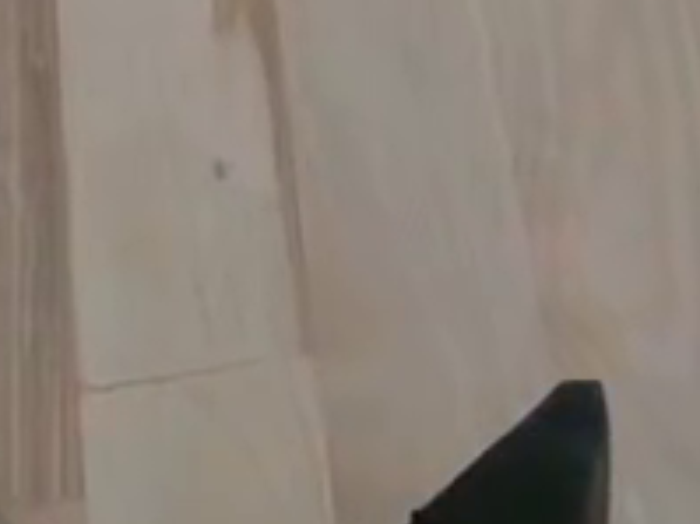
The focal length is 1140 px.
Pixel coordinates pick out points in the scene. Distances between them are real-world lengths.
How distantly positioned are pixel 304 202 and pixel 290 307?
0.023m

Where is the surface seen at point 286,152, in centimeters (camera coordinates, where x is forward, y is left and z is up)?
(24.8, 1.2, 2.3)

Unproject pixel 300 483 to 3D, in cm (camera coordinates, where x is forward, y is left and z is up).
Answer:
(23.0, 0.9, -4.3)

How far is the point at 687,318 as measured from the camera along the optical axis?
229mm

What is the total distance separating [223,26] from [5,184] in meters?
0.056

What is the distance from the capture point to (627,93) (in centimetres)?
24.3

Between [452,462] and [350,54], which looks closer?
[452,462]

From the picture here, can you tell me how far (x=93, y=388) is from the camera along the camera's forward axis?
240mm

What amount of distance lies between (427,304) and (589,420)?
14.3 centimetres

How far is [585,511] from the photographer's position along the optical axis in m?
0.079

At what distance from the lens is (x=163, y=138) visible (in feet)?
0.824

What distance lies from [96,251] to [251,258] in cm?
3.1

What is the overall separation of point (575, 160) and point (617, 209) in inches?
0.55

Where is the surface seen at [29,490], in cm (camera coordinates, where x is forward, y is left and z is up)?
(23.6, 6.0, -4.4)

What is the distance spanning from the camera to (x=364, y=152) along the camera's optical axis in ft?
0.806

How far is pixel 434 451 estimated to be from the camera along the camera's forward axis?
0.229m

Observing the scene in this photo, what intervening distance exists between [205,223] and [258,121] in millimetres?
25

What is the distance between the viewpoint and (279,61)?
253 mm

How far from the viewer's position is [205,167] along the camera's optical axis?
0.815ft
